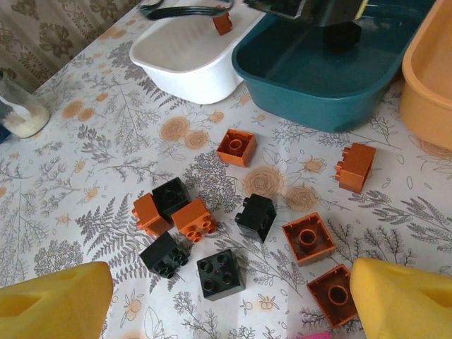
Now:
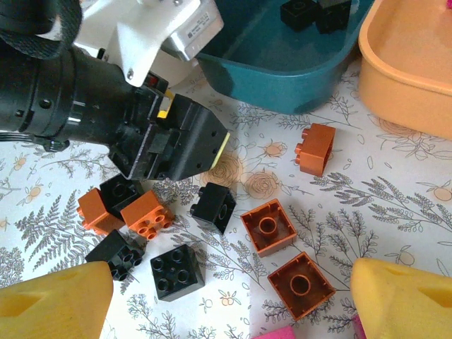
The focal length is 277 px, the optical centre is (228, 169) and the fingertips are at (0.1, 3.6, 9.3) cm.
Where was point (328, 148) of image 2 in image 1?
[368, 167]
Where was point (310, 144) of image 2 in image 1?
[350, 162]
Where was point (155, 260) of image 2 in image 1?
[201, 261]
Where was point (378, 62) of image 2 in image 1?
[420, 87]
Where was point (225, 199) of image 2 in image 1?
[268, 210]
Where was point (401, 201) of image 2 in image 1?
[441, 222]
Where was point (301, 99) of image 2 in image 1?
[341, 119]
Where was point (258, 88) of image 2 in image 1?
[300, 107]
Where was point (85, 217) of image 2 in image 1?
[140, 219]
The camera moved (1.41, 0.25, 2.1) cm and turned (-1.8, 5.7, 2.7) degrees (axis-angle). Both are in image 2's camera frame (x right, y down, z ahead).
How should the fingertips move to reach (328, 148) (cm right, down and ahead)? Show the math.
Same point in image 1: (368, 167)
Lens distortion: small
Corrected for the turn = (368, 167) rotated by (1.8, -5.7, -2.7) degrees = (335, 153)
Disparity in x = 335 − 328 = 7 px, too small to triangulate
Estimated depth ≈ 21.5 cm
Right of the camera = (x − centre x) × depth ÷ focal length = (328 − 228) × 21.5 ÷ 277 = 7.8 cm
Down from the camera = (y − centre y) × depth ÷ focal length = (148 − 169) × 21.5 ÷ 277 = -1.6 cm
From the fingertips = (right, down, depth) − fingertips = (7.8, -1.6, 21.5) − (0.1, 3.6, 9.3) = (7.7, -5.2, 12.2) cm
If I closed now, would that point be between the fingertips? no
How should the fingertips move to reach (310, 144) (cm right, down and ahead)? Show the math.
Same point in image 1: (350, 162)
Lens distortion: small
Corrected for the turn = (350, 162) rotated by (1.8, -5.7, -2.7) degrees = (318, 149)
Disparity in x = 318 − 310 = 8 px, too small to triangulate
Estimated depth ≈ 21.9 cm
Right of the camera = (x − centre x) × depth ÷ focal length = (310 − 228) × 21.9 ÷ 277 = 6.5 cm
Down from the camera = (y − centre y) × depth ÷ focal length = (144 − 169) × 21.9 ÷ 277 = -2.0 cm
From the fingertips = (right, down, depth) − fingertips = (6.5, -2.0, 21.9) − (0.1, 3.6, 9.3) = (6.4, -5.6, 12.6) cm
If I closed now, would that point be between the fingertips? no
